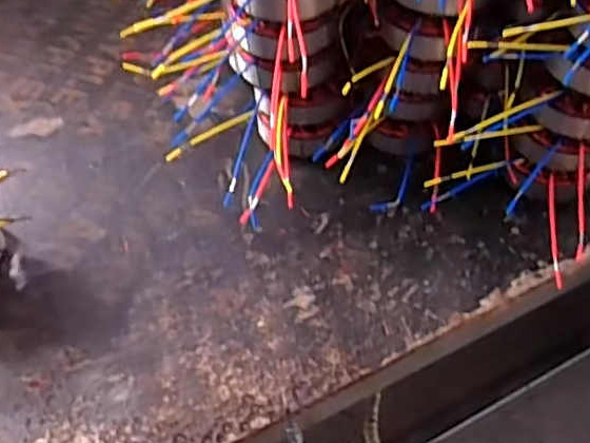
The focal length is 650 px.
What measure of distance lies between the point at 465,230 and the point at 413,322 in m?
0.105

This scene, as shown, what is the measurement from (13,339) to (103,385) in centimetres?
8.1

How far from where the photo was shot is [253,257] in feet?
1.795

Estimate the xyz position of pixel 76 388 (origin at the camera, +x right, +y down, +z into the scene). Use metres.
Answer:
(-0.152, 0.118, 0.483)

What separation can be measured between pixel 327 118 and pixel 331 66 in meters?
0.048

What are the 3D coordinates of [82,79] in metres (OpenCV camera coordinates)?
(-0.211, -0.143, 0.681)

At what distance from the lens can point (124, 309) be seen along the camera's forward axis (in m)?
0.519

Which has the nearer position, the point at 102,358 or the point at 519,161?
the point at 102,358

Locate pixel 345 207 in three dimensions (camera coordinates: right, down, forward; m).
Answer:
(0.046, -0.013, 0.576)

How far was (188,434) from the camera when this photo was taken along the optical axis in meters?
0.461

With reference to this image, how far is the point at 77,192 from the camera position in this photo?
23.22 inches

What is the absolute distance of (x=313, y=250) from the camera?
0.551m

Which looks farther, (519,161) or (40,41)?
(40,41)

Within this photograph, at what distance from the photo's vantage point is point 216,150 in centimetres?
61.2

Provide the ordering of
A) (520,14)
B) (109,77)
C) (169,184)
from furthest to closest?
(109,77)
(169,184)
(520,14)

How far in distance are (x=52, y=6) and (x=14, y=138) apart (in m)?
0.211

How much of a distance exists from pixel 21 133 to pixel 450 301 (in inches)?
16.51

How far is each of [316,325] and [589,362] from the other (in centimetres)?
69.6

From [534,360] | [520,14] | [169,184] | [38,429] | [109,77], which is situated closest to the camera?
[38,429]

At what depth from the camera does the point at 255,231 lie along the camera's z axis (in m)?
0.562

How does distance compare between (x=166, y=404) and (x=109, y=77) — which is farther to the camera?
(x=109, y=77)

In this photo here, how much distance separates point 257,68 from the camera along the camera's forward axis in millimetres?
542

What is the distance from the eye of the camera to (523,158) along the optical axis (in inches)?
21.74
